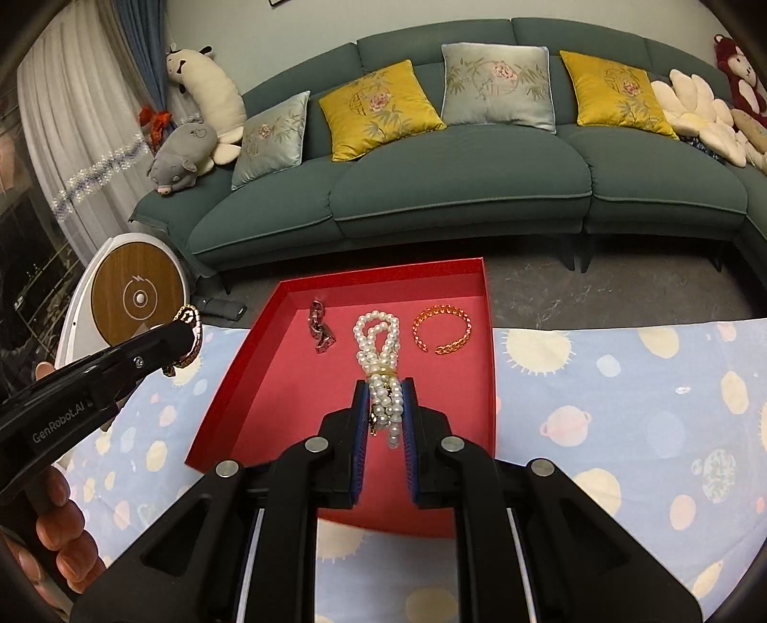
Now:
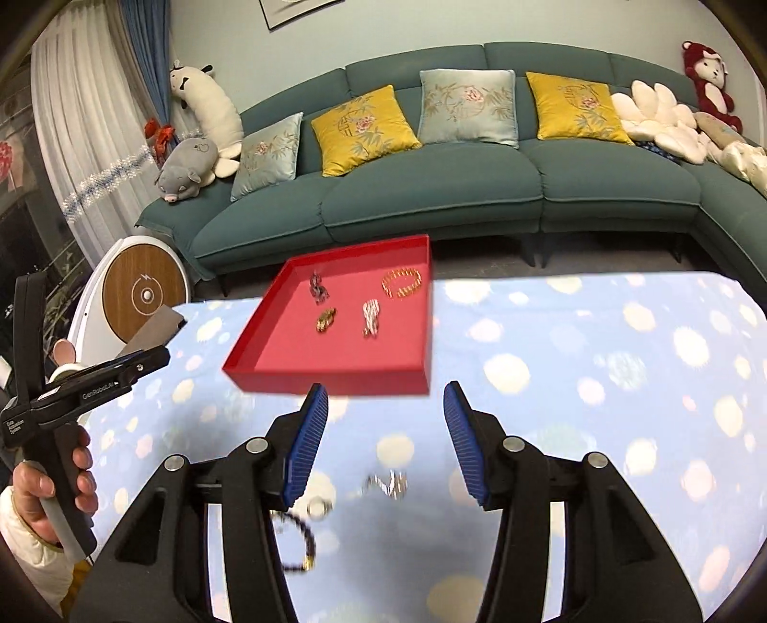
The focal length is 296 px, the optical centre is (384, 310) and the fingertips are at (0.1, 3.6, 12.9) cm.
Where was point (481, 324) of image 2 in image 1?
[562, 412]
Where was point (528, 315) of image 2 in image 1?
[621, 394]
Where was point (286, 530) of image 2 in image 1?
out of view
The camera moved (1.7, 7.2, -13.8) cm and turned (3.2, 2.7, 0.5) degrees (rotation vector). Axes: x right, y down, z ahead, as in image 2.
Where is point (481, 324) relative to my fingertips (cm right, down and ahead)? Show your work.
Match in image 1: (562, 412)
Lens distortion: too large to triangulate
Depth by eye ≈ 32.7 cm
Right of the camera ≈ 11.2 cm
Down from the camera ≈ 1.5 cm
Offset = (right, down, depth) - fingertips = (11.2, 1.5, 32.7) - (0.1, 3.6, 12.9) = (11.1, -2.1, 19.8) cm
Between the fingers? no
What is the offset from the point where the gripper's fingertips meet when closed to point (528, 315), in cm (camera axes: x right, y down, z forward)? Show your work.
Match in image 1: (621, 394)
Lens distortion: too large to triangulate
Depth by eye ≈ 31.8 cm
Right of the camera ≈ 16.9 cm
Down from the camera ≈ 0.5 cm
Offset = (right, down, depth) - fingertips = (16.9, 0.5, 31.8) - (0.1, 3.6, 12.9) = (16.8, -3.1, 18.9) cm
Between the fingers? no
